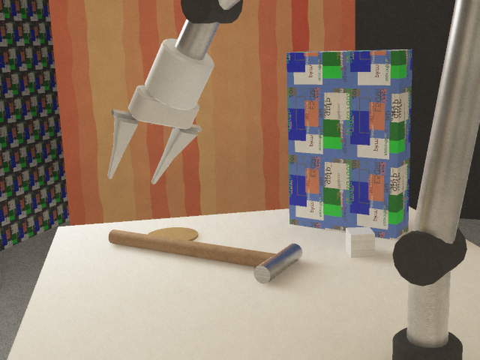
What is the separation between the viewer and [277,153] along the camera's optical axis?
1574 mm

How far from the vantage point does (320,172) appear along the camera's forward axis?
1.123 meters

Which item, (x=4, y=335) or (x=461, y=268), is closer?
(x=461, y=268)

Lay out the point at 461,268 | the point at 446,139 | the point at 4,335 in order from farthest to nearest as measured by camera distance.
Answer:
the point at 4,335, the point at 461,268, the point at 446,139

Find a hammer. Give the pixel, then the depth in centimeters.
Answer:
(214, 252), 98.4 centimeters

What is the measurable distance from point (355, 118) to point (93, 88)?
26.65 inches

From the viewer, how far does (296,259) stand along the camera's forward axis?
0.967m

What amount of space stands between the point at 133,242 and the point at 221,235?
6.35 inches

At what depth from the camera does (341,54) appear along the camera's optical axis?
1.056 metres

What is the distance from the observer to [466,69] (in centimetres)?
55.0

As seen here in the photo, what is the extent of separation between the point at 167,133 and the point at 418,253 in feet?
3.259

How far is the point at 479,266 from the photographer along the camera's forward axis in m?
0.935

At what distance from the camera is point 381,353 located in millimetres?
690

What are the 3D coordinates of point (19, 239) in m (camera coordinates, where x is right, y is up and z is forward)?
(-1.413, -0.381, 4.055)

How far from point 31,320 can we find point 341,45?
103.3 centimetres

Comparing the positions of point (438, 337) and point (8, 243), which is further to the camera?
point (8, 243)

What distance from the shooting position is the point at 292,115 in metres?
1.132

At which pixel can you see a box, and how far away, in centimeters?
[349,139], 107.9 centimeters

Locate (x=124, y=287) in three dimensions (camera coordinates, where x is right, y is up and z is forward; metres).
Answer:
(-0.164, -0.153, 0.902)
